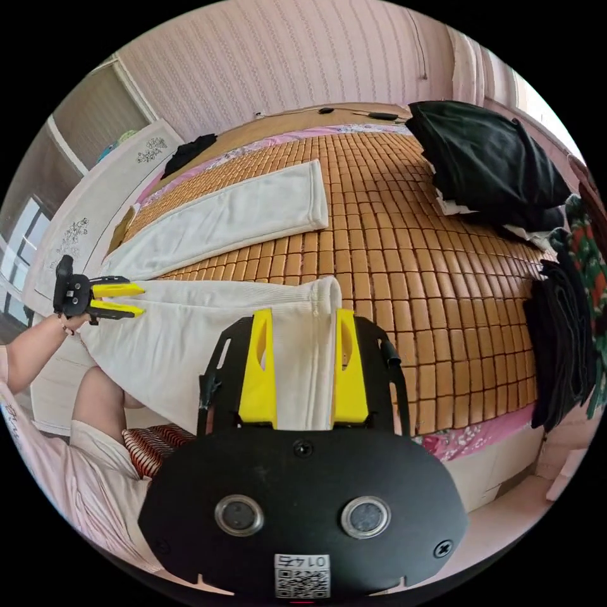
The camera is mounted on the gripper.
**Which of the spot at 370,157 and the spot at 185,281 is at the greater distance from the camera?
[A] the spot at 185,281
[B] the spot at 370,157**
[B]

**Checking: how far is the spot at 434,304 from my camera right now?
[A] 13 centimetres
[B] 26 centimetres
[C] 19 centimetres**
[C]

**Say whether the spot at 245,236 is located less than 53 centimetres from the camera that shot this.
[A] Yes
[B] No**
[A]

